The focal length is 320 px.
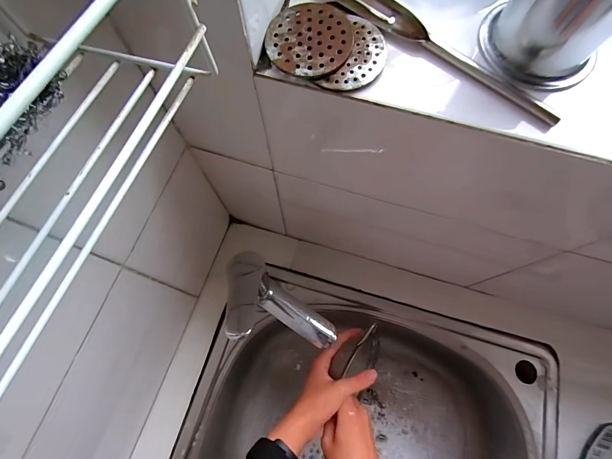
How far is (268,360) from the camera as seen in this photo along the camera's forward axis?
1.898ft

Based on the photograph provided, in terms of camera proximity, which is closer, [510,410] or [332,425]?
[332,425]

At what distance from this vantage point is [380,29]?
0.691 feet

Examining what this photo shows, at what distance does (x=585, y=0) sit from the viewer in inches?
6.68

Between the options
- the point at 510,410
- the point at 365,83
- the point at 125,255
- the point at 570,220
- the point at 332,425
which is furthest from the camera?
the point at 570,220

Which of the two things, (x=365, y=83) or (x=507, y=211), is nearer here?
(x=365, y=83)

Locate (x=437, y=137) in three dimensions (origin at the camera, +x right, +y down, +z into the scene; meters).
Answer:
(0.227, -0.159, 0.544)

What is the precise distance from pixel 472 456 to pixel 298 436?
0.36 metres

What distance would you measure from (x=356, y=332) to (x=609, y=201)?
0.45 metres

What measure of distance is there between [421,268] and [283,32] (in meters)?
0.43

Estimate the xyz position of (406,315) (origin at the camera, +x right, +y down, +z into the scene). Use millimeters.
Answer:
(157, 132, 495)

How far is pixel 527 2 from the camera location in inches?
7.35

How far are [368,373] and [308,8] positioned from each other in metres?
0.39

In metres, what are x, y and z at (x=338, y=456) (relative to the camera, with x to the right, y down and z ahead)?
(0.036, 0.248, 0.352)

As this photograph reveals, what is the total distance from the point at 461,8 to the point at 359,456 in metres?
0.42

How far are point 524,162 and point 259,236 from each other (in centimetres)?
46.6

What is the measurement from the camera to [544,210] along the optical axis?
54.4cm

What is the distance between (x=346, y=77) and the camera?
20.5 cm

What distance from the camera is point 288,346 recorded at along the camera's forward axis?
0.60m

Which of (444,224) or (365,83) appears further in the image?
(444,224)

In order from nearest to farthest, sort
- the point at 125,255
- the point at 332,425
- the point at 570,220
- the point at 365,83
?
1. the point at 365,83
2. the point at 125,255
3. the point at 332,425
4. the point at 570,220

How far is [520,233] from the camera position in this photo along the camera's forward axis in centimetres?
56.7

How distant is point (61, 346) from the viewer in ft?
0.84
